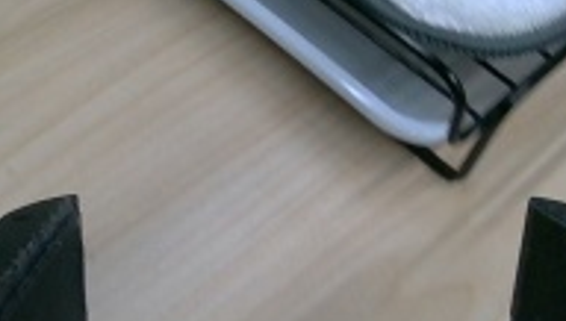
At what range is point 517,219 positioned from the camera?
20.8 centimetres

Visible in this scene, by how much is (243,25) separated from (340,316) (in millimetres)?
118

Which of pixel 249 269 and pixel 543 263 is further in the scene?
pixel 249 269

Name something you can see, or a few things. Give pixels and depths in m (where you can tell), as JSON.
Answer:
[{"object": "white tray", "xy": [269, 7], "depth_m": 0.226}, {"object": "black wire rack", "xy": [487, 113]}]

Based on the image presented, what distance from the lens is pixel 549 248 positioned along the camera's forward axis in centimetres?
9.2

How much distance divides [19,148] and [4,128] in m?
0.01

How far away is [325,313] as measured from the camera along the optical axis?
0.603 feet

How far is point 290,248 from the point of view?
0.637 ft

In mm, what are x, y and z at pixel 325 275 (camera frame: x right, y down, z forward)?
(12, 34, 190)

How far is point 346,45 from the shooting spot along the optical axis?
0.687 ft

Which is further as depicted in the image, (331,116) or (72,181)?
(331,116)

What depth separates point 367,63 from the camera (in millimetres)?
205

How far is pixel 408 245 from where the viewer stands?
199 mm

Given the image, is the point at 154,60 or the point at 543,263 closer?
the point at 543,263

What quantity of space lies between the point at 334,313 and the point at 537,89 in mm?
119

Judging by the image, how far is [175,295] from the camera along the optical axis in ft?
0.59

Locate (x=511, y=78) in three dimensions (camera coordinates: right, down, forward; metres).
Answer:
(0.069, -0.025, 0.200)

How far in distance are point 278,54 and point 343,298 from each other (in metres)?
0.10
